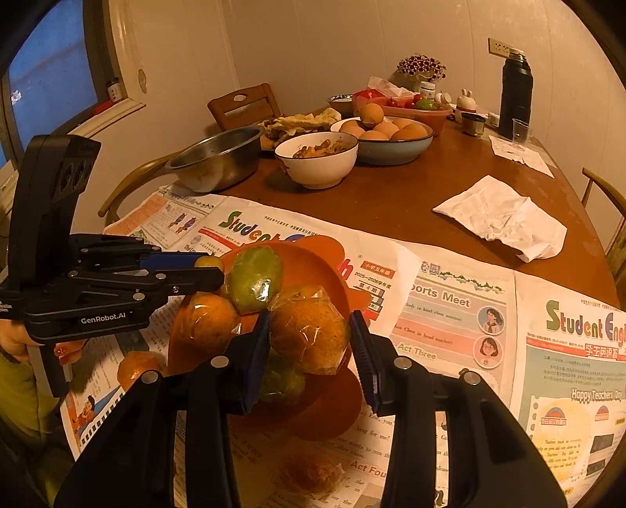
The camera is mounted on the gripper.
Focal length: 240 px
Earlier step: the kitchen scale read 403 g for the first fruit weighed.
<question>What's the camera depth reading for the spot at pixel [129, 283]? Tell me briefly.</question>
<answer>About 10.5 cm from the camera.</answer>
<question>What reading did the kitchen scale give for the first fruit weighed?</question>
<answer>The scale read 403 g for the first fruit.</answer>
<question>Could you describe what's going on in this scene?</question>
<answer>Black grippers are reaching toward an orange-red dish of fruit, some of it wrapped in clear plastic, on a wooden table partly covered with newspapers. Farther back are bowls of food, a metal basin, a dark flask and some white paper, with wooden chairs around the table and a window on the left.</answer>
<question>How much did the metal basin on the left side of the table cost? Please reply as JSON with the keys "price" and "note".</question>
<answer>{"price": null, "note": "The photo doesn't show what the basin cost, so I can't tell."}</answer>
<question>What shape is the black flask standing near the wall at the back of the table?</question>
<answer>Tall and cylindrical</answer>
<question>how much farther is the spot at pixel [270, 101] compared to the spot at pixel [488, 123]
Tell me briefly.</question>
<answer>Around 54.6 cm deeper.</answer>
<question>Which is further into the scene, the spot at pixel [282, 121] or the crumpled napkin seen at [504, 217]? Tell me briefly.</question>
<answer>the spot at pixel [282, 121]</answer>
